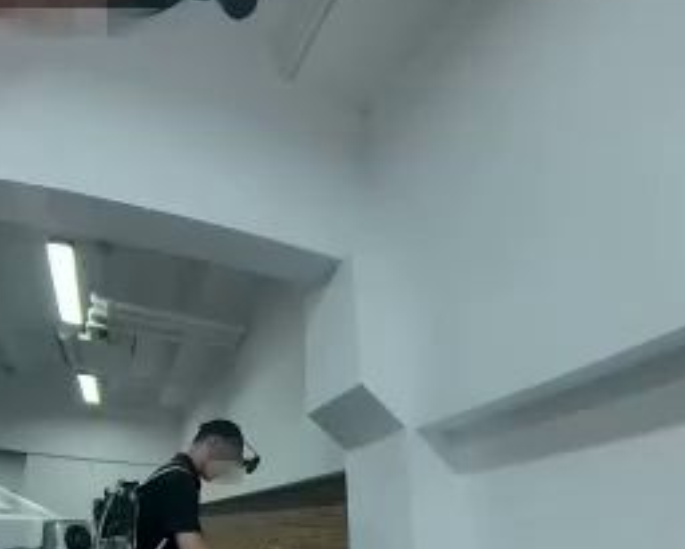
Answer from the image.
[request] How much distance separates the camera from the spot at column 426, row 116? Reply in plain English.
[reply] Seen from the camera, the spot at column 426, row 116 lies at a depth of 5.3 feet.
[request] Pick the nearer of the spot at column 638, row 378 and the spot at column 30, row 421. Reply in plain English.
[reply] The spot at column 638, row 378 and the spot at column 30, row 421 differ in depth, and the closer of them is the spot at column 638, row 378.
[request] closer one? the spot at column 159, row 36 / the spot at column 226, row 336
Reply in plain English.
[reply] From the camera's viewpoint, the closer of the spot at column 159, row 36 and the spot at column 226, row 336 is the spot at column 159, row 36.
